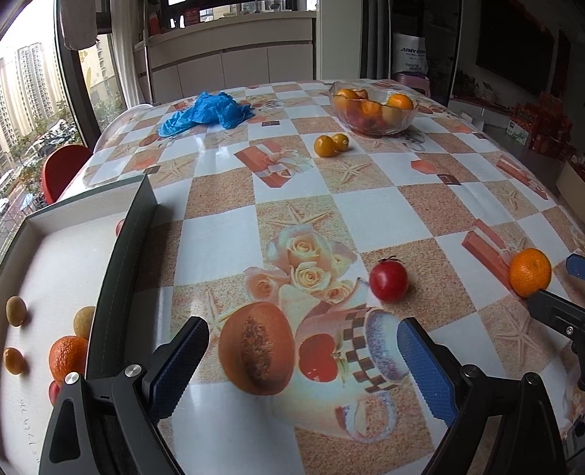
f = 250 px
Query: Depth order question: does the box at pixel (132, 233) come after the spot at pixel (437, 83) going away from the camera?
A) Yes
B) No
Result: B) No
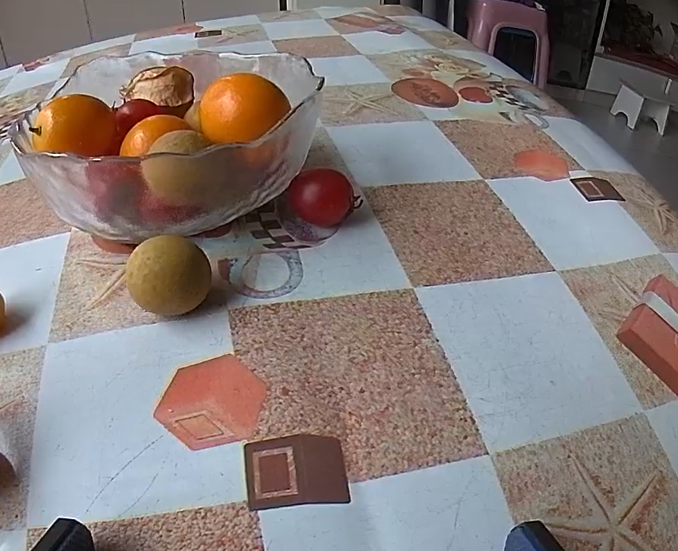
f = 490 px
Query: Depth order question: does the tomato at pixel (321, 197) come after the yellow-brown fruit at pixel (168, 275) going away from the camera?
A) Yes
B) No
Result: A) Yes
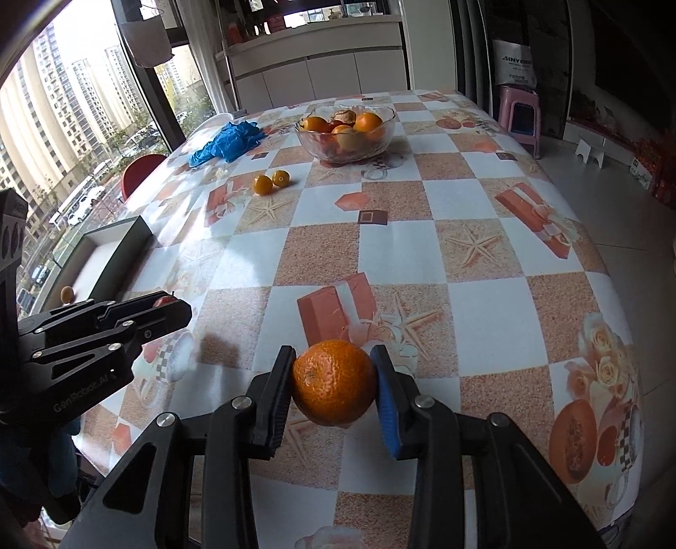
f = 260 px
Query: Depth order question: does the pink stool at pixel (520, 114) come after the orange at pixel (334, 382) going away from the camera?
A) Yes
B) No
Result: A) Yes
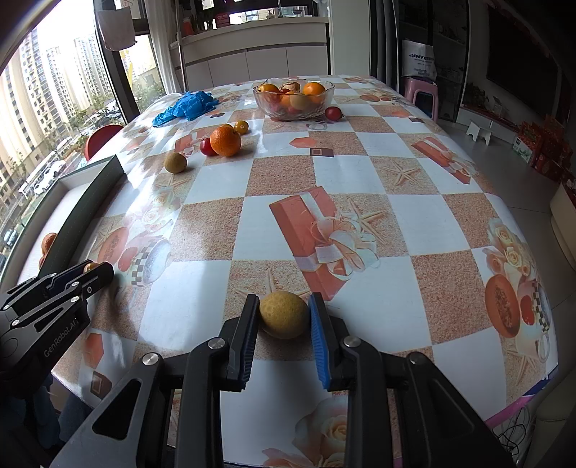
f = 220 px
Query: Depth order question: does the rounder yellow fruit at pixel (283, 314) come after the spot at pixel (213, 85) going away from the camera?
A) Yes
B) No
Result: B) No
